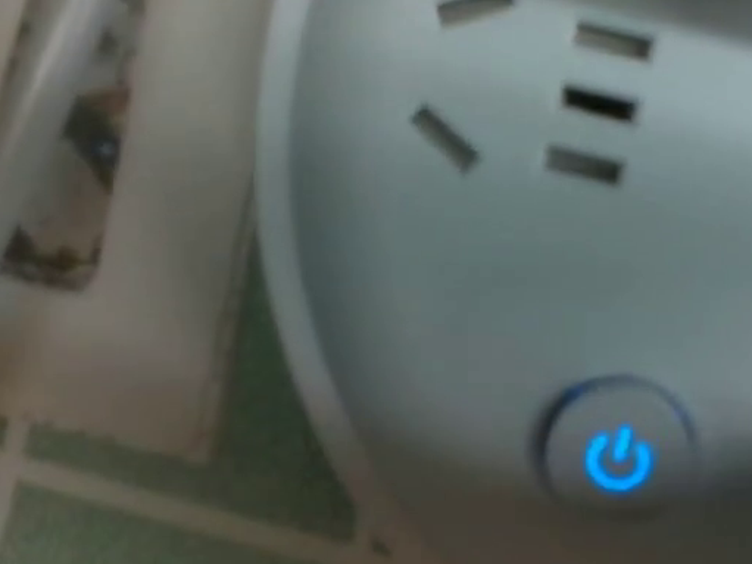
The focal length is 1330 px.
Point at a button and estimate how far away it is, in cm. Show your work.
Pixel: (618, 436)
Edges: (543, 443), (693, 443)
Size in the image = 693 - 543 = 150 px
Physical size ≈ 1.5 cm
Depth = focal length × physical size / size in the image = 1330 × 1.5 / 150 = 13.3 cm
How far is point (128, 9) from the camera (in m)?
0.159
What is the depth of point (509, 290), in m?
0.135
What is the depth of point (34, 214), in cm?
16.3
